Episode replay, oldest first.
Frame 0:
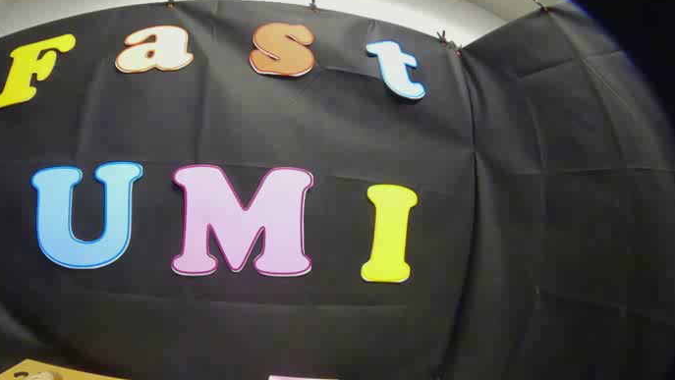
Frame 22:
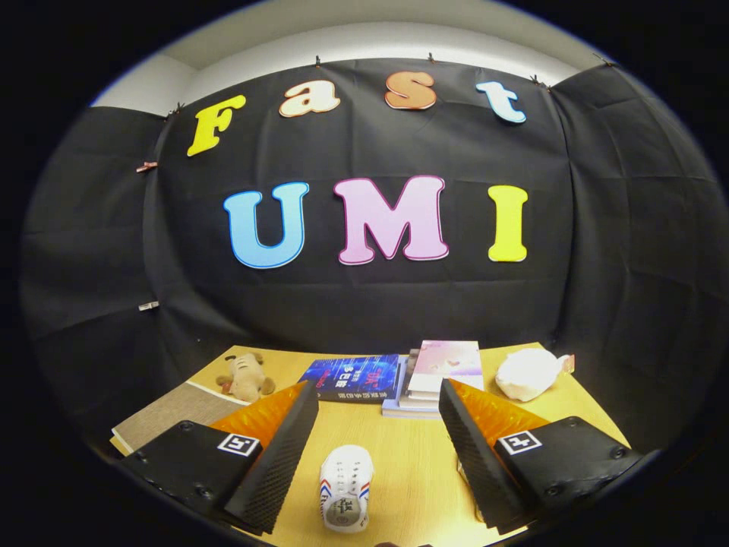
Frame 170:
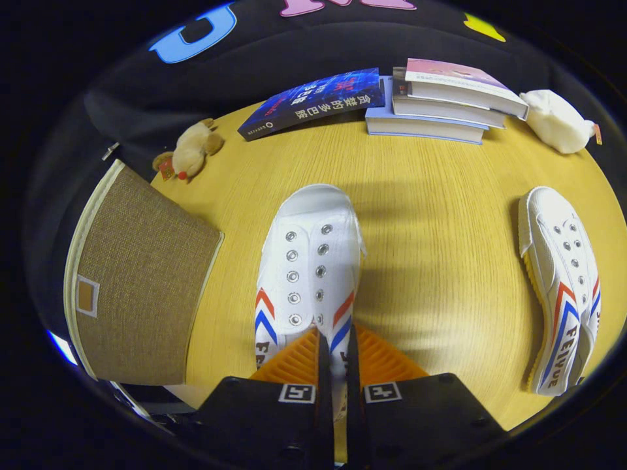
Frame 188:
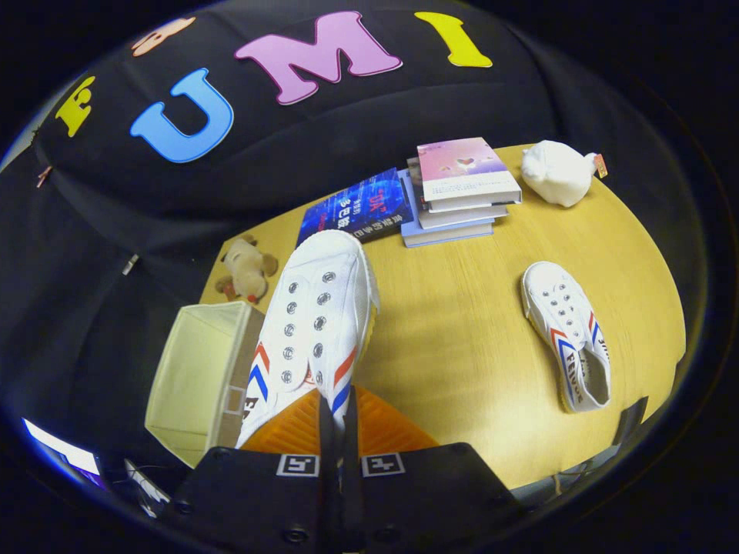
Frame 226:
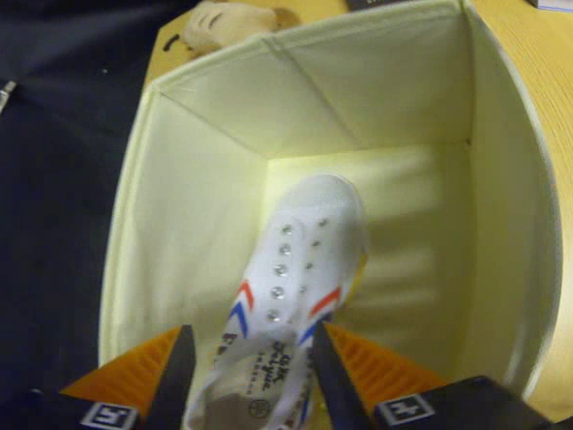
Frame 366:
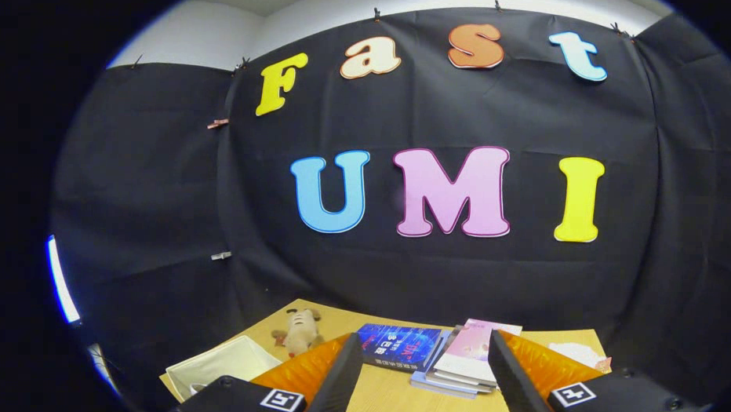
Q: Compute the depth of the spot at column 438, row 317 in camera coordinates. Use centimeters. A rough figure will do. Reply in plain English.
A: In camera coordinates, the spot at column 438, row 317 has a depth of 80 cm.
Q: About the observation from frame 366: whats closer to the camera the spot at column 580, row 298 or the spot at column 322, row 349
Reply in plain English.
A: Between the spot at column 580, row 298 and the spot at column 322, row 349, the one more in the foreground is the spot at column 322, row 349.
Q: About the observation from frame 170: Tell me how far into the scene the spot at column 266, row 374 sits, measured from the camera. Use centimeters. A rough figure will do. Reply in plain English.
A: The spot at column 266, row 374 lies at roughly 8 cm from the camera.
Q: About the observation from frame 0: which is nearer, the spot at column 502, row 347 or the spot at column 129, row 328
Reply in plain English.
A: Looking at the spot at column 502, row 347 and the spot at column 129, row 328, the camera sits closer to the spot at column 129, row 328.
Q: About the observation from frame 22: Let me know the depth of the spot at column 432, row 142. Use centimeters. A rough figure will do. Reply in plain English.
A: The estimated depth of the spot at column 432, row 142 from the camera is 71 cm.
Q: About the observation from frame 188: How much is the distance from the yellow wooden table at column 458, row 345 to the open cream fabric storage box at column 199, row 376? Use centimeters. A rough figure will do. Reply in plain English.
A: Going straight from the yellow wooden table at column 458, row 345 to the open cream fabric storage box at column 199, row 376 covers 44 cm.
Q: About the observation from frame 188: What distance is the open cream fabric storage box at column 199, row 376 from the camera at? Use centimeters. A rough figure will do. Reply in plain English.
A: Along the camera's viewing axis, the open cream fabric storage box at column 199, row 376 is 35 cm out.
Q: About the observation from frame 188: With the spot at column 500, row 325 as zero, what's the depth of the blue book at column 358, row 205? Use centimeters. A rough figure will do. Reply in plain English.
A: How much farther the blue book at column 358, row 205 is than the spot at column 500, row 325 from the camera: 20 cm.
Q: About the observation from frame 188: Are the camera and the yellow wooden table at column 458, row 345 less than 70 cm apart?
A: yes
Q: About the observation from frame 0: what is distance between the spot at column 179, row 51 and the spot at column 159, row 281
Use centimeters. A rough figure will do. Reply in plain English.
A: As the crow flies, the spot at column 179, row 51 to the spot at column 159, row 281 is 76 cm.
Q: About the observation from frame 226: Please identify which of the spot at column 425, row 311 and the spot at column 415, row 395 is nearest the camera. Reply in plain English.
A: Looking at the spot at column 425, row 311 and the spot at column 415, row 395, what sits nearer the lens is the spot at column 415, row 395.
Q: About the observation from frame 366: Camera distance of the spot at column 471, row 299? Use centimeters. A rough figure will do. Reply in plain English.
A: As far as I can tell, the spot at column 471, row 299 is 74 cm from the camera.
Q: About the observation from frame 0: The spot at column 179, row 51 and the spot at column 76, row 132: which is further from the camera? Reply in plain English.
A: From the camera's viewpoint, the farther of the spot at column 179, row 51 and the spot at column 76, row 132 is the spot at column 179, row 51.
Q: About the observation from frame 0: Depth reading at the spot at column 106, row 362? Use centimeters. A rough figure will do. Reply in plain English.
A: Along the camera's viewing axis, the spot at column 106, row 362 is 59 cm out.
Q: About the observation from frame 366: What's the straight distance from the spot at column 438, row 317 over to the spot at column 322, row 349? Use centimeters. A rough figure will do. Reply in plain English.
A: The distance separating the spot at column 438, row 317 and the spot at column 322, row 349 is roughly 81 cm.
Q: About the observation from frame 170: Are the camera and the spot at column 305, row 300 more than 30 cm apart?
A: no
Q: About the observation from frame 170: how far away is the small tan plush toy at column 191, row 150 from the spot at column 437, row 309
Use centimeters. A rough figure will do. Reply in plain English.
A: distance from the spot at column 437, row 309 to the small tan plush toy at column 191, row 150 is roughly 52 cm
